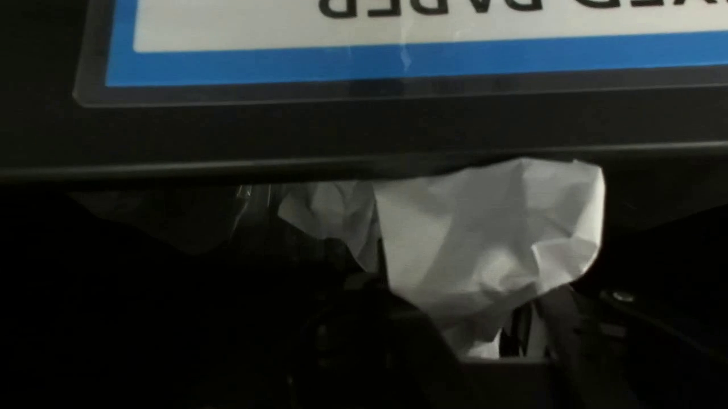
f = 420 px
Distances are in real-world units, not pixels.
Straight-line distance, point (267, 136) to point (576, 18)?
98 mm

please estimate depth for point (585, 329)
106 mm

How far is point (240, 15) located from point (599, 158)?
112 mm

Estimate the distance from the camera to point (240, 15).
124 mm

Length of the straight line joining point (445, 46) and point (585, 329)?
86 mm

